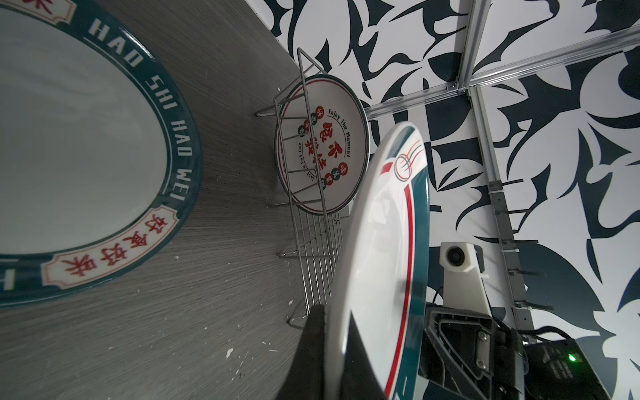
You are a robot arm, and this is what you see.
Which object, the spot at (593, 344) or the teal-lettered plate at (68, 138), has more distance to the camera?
The spot at (593, 344).
